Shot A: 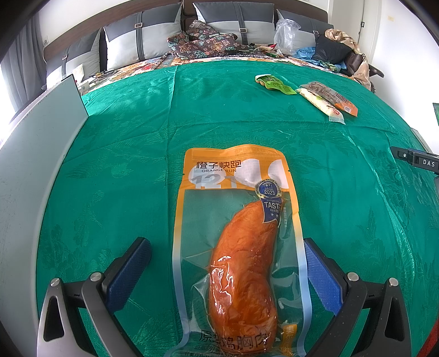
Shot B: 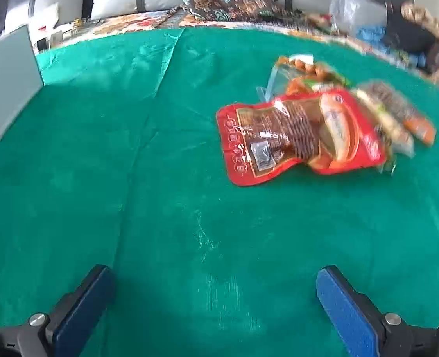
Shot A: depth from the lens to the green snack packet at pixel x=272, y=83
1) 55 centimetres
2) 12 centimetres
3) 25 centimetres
3)
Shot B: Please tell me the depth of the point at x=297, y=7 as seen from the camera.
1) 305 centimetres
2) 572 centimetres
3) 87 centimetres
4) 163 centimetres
3)
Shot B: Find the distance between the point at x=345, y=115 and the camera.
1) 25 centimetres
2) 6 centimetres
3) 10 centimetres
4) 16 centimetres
4)
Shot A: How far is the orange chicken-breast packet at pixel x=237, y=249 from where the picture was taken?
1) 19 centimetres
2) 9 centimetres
2)
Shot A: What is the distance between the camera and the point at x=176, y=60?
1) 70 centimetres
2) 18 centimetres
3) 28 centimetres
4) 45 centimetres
1)
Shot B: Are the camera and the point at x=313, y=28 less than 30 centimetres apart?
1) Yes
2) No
2)
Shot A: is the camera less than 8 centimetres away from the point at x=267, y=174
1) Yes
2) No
2)
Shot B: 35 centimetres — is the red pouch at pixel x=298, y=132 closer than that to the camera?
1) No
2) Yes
2)
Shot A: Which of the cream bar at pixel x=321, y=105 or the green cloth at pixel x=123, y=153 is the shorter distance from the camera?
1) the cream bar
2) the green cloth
2)
